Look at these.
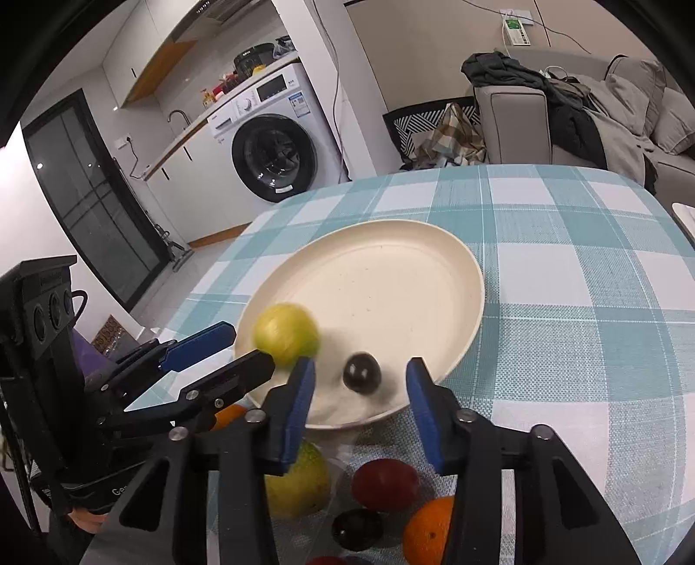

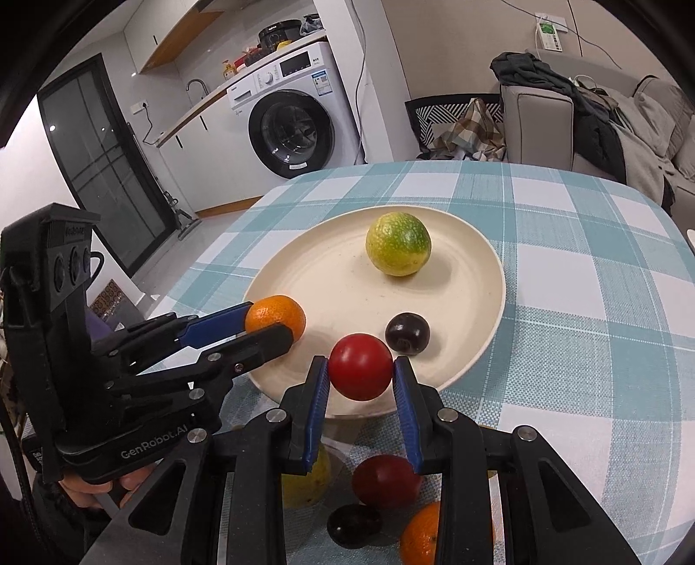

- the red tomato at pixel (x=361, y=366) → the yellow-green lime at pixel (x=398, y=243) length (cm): 9.8
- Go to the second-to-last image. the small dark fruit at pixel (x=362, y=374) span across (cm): 2.3
